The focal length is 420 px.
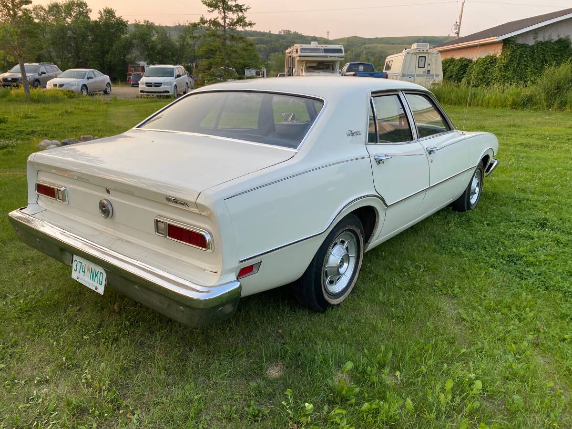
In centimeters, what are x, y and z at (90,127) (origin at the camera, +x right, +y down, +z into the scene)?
(-456, -203, 984)

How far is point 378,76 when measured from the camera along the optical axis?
20297 millimetres

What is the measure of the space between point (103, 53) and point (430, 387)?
4763 centimetres

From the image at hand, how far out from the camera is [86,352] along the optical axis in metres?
2.54

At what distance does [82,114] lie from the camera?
12406 mm

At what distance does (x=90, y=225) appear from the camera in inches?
105

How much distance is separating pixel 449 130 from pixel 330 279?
2.43 metres

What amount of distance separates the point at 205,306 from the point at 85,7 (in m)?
57.3

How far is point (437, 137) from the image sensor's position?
407cm

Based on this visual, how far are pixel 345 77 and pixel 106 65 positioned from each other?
147 ft

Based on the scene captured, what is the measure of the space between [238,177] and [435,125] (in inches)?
106

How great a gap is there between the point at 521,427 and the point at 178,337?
1980 millimetres

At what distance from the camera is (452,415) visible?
85.6 inches

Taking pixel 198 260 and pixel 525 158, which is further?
pixel 525 158

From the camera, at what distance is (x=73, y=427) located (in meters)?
2.06

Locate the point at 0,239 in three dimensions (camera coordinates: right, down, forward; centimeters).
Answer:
(-269, 24, 398)

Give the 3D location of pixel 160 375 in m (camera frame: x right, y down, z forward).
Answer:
(-0.71, 0.91, 2.38)

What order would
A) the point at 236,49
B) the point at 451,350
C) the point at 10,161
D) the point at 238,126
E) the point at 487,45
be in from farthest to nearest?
the point at 487,45 → the point at 236,49 → the point at 10,161 → the point at 238,126 → the point at 451,350

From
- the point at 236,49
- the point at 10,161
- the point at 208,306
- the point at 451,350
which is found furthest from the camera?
the point at 236,49

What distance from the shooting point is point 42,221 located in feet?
9.27

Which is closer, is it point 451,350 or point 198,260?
point 198,260

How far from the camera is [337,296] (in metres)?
3.06

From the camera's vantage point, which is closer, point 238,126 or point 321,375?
point 321,375
